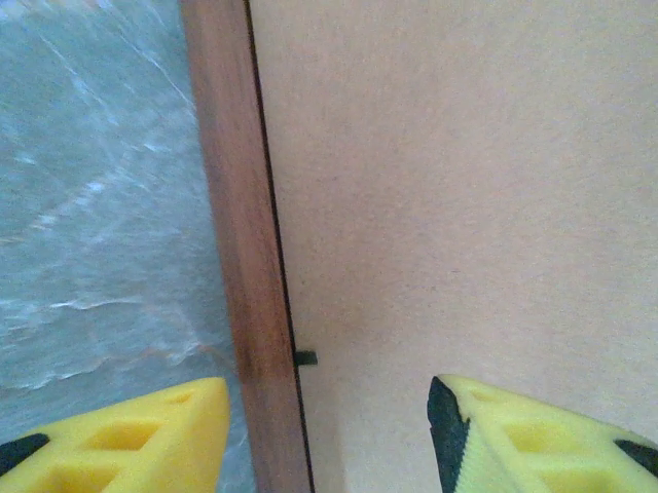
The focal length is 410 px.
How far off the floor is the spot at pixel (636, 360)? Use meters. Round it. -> 0.00 m
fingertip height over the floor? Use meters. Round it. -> 0.03 m
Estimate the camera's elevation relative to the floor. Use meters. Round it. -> 0.12 m
